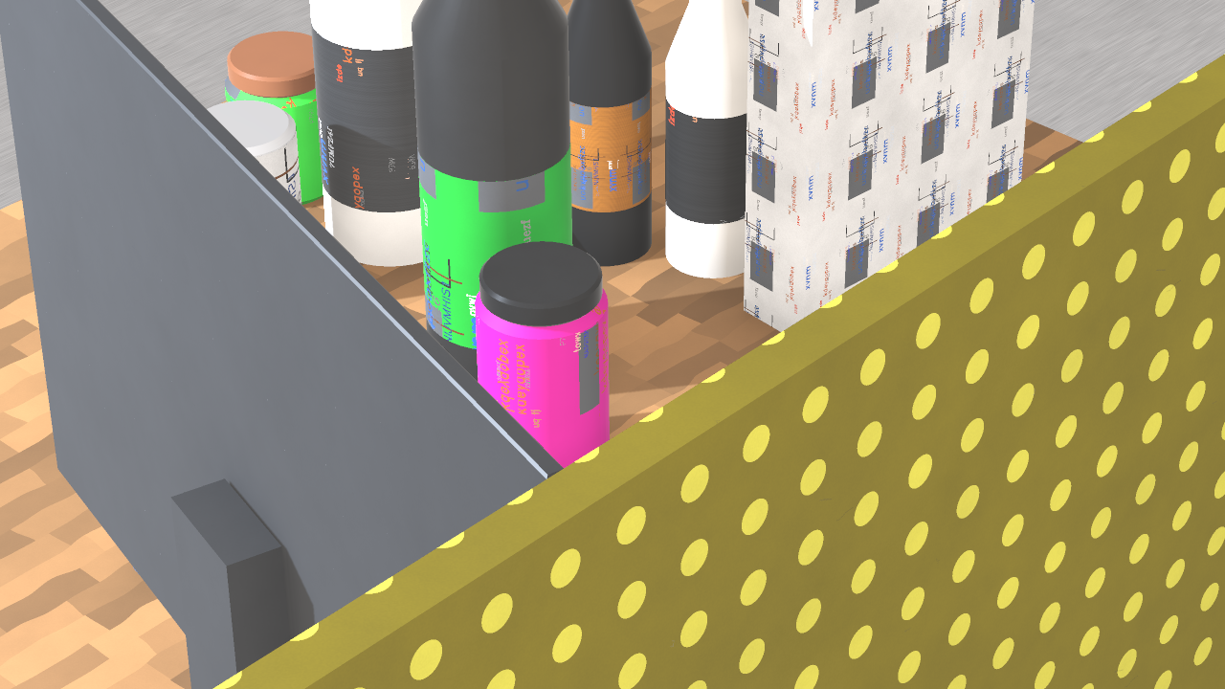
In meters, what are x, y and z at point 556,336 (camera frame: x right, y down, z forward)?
(-0.031, -0.004, 1.733)

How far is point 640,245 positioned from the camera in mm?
2000

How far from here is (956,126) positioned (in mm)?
1932

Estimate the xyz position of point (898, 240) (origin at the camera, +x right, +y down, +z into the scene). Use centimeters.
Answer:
(17.5, -6.4, 194.1)

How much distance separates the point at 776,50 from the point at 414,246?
294 millimetres

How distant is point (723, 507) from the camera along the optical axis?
1.07m

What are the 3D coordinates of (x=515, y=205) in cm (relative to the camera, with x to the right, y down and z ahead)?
(-5.5, -7.9, 179.4)

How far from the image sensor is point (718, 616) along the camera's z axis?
1.09m

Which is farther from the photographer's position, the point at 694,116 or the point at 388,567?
the point at 694,116

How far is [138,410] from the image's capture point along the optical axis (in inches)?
56.14

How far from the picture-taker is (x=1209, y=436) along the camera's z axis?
1.33 meters

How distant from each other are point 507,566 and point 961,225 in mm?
251

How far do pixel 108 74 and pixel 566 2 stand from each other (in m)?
1.00

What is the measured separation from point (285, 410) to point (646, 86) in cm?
73.1

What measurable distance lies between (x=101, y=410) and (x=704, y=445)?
509 mm

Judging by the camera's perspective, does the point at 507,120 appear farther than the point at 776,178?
No

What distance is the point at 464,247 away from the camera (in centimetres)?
181.1

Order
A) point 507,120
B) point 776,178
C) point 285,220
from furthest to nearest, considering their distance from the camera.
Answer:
point 776,178 → point 507,120 → point 285,220

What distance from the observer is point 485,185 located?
5.853 feet

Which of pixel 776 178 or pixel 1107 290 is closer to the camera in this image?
pixel 1107 290

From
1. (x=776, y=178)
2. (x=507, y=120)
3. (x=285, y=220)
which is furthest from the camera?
(x=776, y=178)

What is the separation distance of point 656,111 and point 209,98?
1460 mm

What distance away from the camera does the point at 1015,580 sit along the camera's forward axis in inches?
49.13
